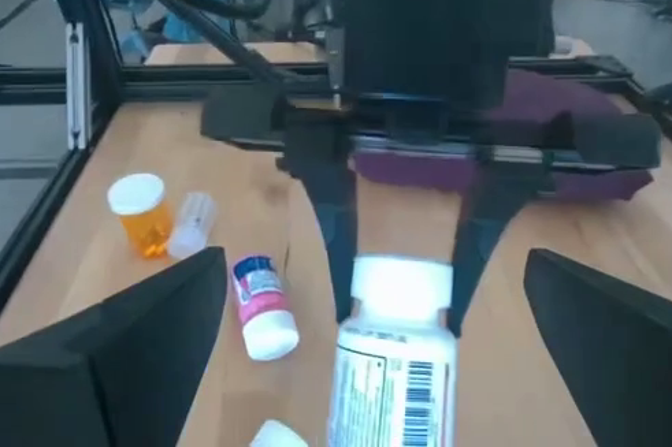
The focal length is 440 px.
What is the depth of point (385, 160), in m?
0.47
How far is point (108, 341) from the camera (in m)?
0.06
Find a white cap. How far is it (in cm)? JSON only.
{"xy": [137, 192], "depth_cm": 36.5}
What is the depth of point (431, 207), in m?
0.45
